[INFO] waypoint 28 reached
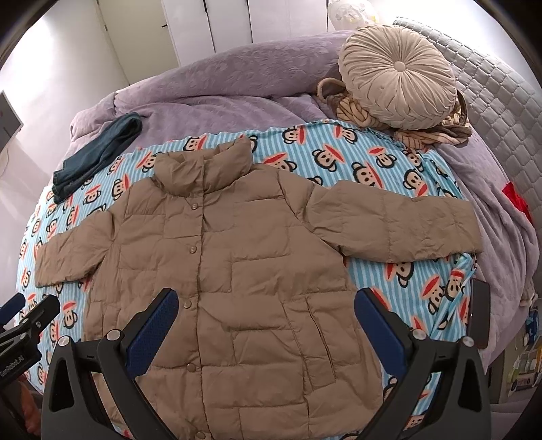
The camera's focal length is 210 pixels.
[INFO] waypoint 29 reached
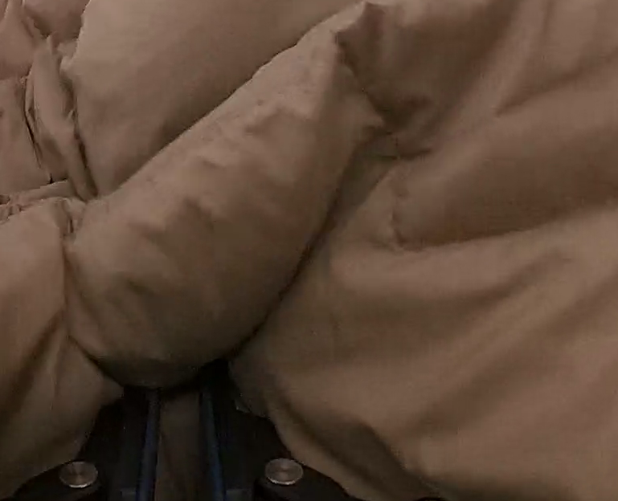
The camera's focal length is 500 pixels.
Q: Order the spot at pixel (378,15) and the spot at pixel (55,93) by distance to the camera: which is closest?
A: spot at pixel (378,15)
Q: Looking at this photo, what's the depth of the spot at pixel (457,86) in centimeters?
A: 8.7
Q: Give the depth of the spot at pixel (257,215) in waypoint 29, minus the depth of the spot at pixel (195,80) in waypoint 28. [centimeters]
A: -52.5
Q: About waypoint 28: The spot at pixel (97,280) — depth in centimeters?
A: 33.7
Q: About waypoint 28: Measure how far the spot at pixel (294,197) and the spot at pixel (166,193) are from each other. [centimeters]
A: 28.0
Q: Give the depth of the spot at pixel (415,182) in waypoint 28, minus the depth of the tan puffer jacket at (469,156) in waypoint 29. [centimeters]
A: 32.5
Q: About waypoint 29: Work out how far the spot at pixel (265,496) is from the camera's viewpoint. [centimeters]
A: 7.2
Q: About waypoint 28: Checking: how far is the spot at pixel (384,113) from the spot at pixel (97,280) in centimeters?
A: 81.3
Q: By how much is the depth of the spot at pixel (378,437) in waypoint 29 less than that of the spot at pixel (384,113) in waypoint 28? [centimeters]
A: 34.9
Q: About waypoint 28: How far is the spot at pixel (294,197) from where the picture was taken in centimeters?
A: 40.5
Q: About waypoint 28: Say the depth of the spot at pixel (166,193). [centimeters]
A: 42.8
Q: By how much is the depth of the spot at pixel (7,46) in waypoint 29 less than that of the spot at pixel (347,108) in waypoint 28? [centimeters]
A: 36.0
